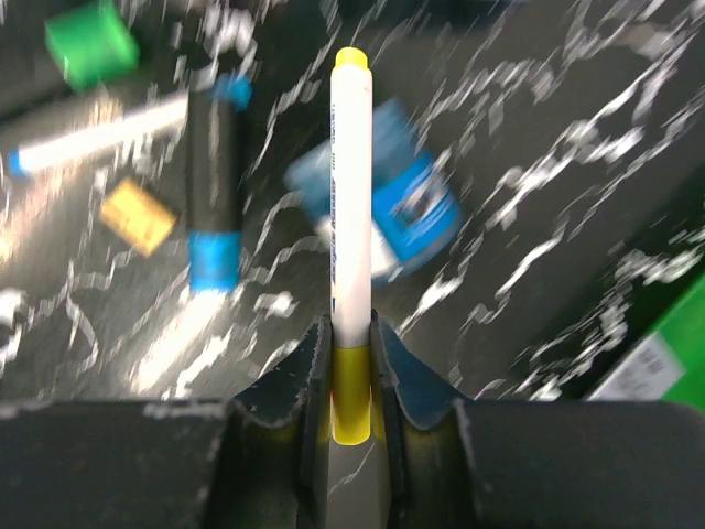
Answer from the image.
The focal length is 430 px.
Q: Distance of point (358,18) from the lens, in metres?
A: 0.238 m
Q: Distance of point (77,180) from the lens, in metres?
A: 0.226 m
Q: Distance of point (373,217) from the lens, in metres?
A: 0.199 m
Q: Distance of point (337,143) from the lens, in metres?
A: 0.128 m
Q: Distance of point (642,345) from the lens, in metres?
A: 0.305 m
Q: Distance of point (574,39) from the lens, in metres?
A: 0.266 m
